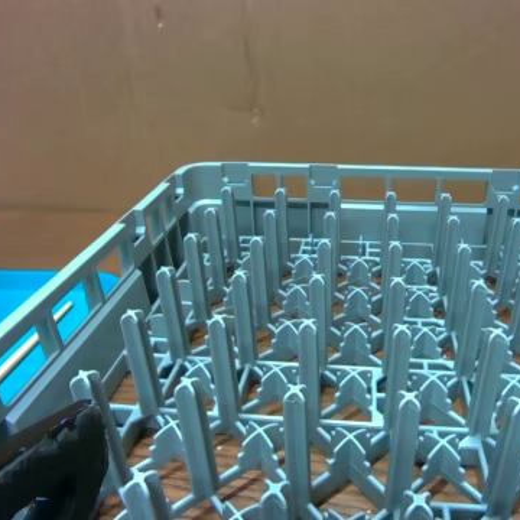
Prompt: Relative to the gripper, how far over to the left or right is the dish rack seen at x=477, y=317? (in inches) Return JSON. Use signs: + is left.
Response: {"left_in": -3.9}

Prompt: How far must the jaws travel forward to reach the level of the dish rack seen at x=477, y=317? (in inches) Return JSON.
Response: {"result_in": 7.7}

